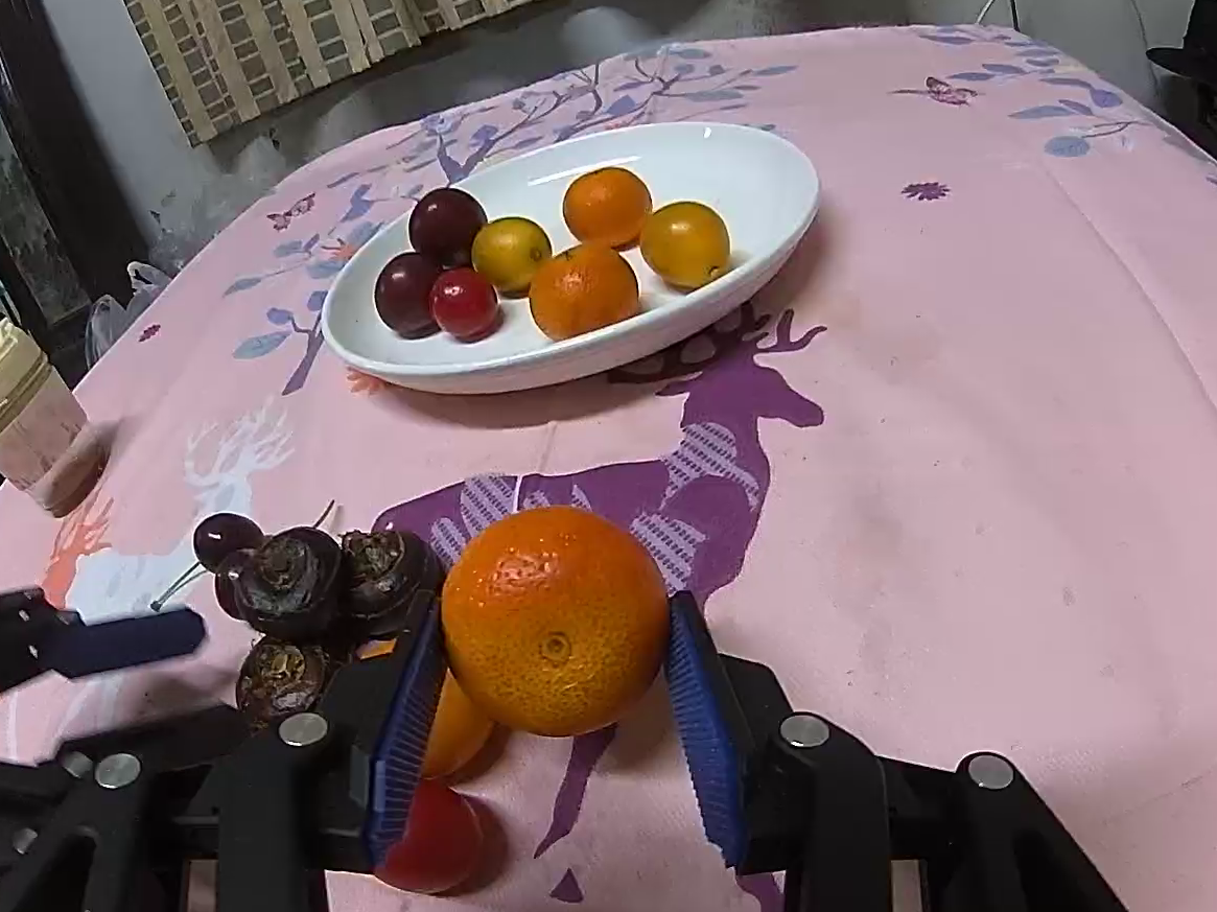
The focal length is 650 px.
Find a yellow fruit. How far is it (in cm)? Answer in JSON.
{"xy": [555, 604], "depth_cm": 10.3}
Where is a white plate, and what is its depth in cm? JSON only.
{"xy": [752, 176], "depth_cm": 31.4}
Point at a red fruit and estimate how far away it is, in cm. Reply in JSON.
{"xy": [439, 849], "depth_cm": 12.0}
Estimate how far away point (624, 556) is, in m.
0.11
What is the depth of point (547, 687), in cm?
10.2
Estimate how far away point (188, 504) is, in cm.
29.0
